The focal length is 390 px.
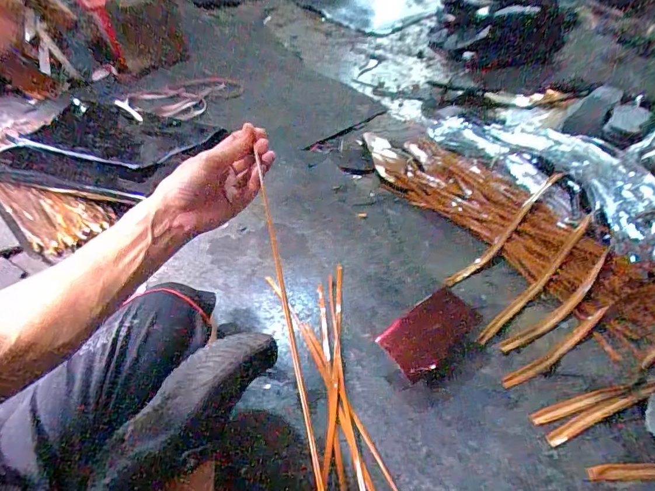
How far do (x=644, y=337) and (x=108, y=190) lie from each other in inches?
41.28

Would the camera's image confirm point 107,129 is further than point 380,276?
Yes

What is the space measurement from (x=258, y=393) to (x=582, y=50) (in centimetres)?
131.3

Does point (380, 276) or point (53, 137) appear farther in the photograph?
point (53, 137)

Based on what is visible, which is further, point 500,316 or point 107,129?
point 107,129

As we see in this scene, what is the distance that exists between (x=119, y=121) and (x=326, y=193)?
2.343 ft

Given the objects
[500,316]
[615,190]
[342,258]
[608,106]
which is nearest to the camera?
[500,316]

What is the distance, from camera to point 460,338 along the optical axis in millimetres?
598

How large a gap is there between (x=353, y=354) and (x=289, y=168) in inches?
19.19

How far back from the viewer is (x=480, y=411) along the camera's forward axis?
538 millimetres

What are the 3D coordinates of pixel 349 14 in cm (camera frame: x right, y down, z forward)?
(9.3, -96.0, 162.4)

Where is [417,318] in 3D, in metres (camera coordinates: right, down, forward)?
(0.140, 0.113, 0.607)

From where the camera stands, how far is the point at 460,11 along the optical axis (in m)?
1.397

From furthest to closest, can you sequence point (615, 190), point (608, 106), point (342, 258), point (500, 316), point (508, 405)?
point (608, 106), point (615, 190), point (342, 258), point (500, 316), point (508, 405)

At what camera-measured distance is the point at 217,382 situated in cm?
44.2

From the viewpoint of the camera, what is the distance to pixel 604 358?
2.049ft

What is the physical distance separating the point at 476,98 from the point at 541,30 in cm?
29.2

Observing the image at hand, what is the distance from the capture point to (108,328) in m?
0.480

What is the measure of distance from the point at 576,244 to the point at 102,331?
2.690ft

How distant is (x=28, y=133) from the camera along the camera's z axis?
1169 mm

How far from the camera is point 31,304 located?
34.4cm

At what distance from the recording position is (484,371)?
575 millimetres

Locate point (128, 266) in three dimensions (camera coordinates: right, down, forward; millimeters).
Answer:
(-187, 19, 366)
